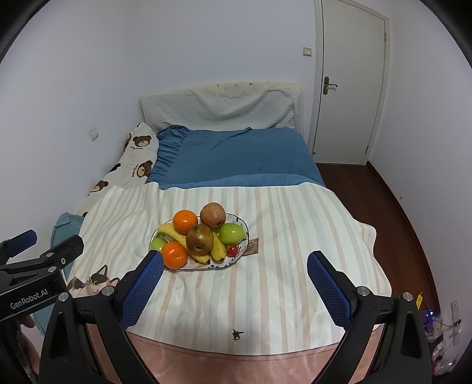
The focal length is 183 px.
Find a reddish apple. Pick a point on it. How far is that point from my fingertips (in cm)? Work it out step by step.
Where the fingertips would meet: pixel (236, 251), depth ≈ 12.9 cm
Reddish apple: pixel (212, 215), depth ≈ 42.9 cm
Ahead = object depth - fingertip depth = 42.9 - 12.9 = 30.0 cm
Right of the fingertips ≈ -5.3 cm
Down from the fingertips ≈ -0.2 cm
Distance = √(ahead² + right² + down²) = √(30.0² + (-5.3)² + (-0.2)²) = 30.5 cm
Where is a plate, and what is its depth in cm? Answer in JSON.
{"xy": [243, 222], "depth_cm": 46.1}
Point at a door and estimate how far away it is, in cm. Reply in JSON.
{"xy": [351, 83], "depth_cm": 126.1}
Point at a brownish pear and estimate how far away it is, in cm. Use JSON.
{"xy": [199, 238], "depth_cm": 37.3}
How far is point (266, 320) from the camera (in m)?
0.285
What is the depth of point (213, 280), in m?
0.370
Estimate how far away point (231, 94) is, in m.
1.434
